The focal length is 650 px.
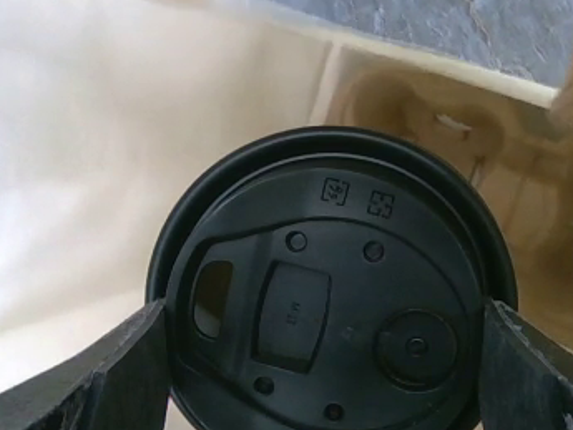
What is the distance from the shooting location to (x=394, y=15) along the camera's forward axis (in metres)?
0.360

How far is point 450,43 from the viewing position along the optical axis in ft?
1.134

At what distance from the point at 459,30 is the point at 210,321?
25.4 cm

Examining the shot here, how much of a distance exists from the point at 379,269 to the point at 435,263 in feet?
0.040

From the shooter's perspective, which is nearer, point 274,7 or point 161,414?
point 161,414

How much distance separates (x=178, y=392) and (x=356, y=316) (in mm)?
44

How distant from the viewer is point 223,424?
5.79 inches

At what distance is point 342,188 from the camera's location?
13.9cm

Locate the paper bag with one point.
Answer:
(10, 216)

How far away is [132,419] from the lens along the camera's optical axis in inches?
4.31

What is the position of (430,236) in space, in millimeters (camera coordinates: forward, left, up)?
(137, -31, -5)

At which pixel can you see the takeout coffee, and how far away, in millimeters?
[329,304], 142 millimeters

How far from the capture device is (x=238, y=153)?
15.0 cm

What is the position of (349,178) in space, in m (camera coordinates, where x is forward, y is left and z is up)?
(0.139, -0.014, 0.008)

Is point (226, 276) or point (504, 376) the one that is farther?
point (226, 276)

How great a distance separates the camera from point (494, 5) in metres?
0.330

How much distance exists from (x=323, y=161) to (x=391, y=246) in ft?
0.078

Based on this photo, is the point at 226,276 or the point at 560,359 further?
the point at 226,276

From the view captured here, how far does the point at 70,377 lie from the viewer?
0.331 ft
